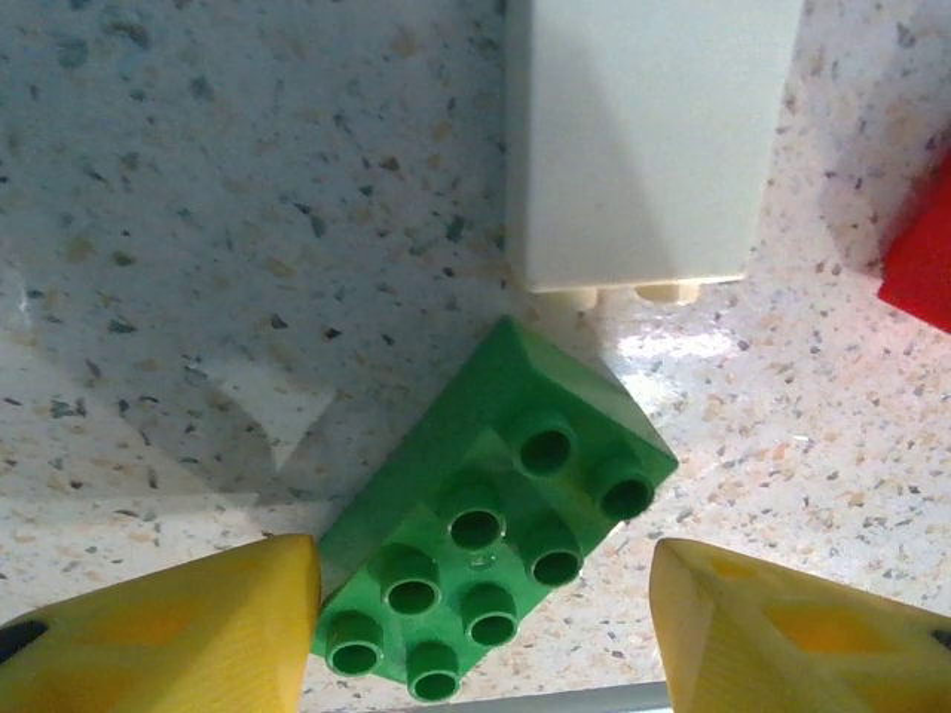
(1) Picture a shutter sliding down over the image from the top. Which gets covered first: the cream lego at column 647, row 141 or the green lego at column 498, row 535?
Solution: The cream lego
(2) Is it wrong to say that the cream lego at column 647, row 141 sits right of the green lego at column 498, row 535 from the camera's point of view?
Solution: No
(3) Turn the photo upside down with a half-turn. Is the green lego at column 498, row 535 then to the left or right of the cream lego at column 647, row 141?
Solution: Right
